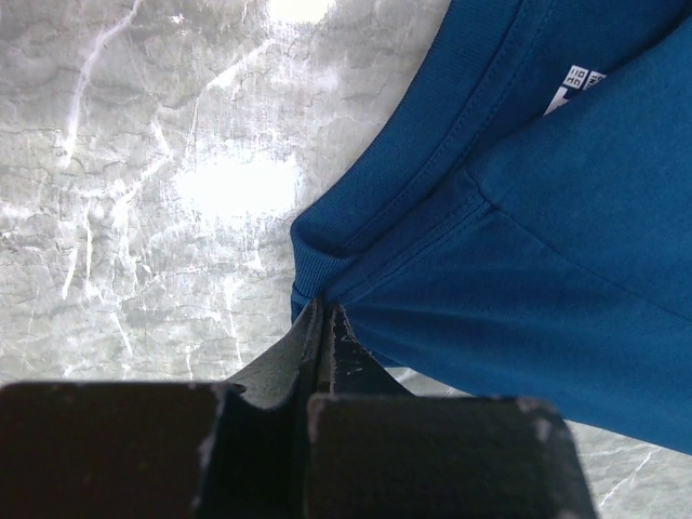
> what's the real distance point (575, 178) to point (224, 340)
A: 9.3 cm B: 14.2 cm
B
> How far does point (440, 391) sit from point (500, 169)?
A: 4.5 cm B: 2.1 cm C: 9.7 cm D: 1.0 cm
C
> Please compute the straight-line distance between point (400, 82) and point (79, 56).
A: 3.1 cm B: 5.5 cm C: 9.7 cm D: 17.0 cm
C
> Which is nearest the camera out of point (224, 340) and point (79, 56)?
A: point (79, 56) B: point (224, 340)
A
> What's the z-distance of point (400, 82) from the camera?
A: 6.4 cm B: 48.7 cm C: 24.8 cm D: 12.6 cm
D
> closest to cam between point (440, 391) and point (500, 169)?
A: point (500, 169) B: point (440, 391)
A
> Estimate the distance between the camera and point (575, 178).
A: 6.8 cm B: 26.6 cm C: 52.5 cm D: 13.5 cm
D
